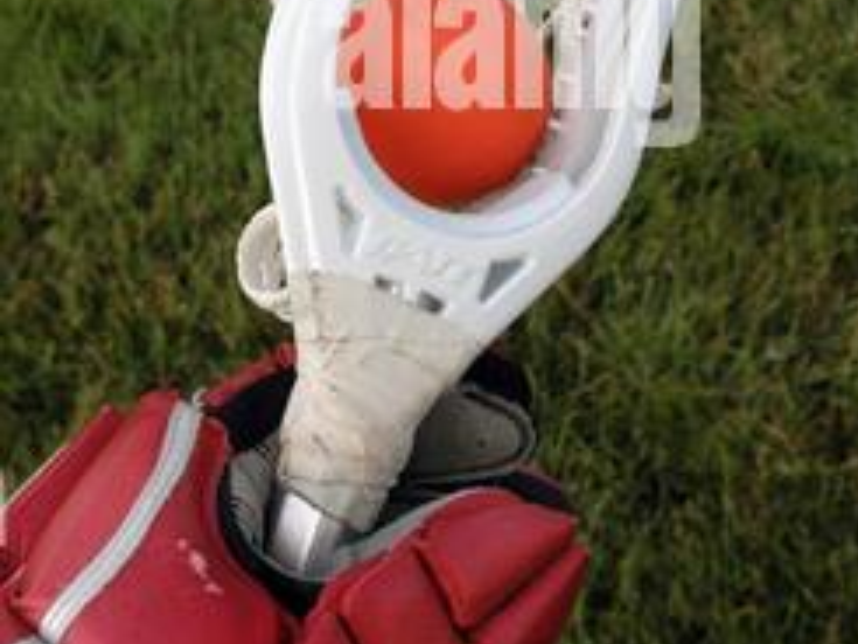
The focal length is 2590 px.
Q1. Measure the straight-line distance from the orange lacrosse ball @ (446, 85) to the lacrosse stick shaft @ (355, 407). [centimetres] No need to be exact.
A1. Somewhere around 9 centimetres.

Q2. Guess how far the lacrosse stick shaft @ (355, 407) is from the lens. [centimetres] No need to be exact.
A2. Somewhere near 64 centimetres.

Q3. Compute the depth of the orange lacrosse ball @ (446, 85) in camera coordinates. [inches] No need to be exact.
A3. The camera is 26 inches from the orange lacrosse ball @ (446, 85).

